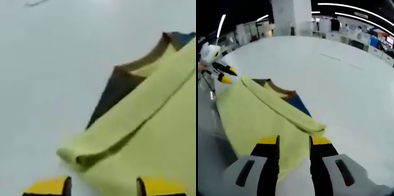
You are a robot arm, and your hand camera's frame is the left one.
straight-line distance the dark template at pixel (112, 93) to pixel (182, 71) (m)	0.103
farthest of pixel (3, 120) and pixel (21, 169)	pixel (3, 120)
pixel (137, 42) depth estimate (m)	0.274
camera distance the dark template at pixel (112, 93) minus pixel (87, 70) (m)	-0.032
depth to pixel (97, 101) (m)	0.205
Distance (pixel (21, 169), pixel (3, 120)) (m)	0.069
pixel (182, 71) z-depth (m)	0.221
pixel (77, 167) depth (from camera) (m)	0.154
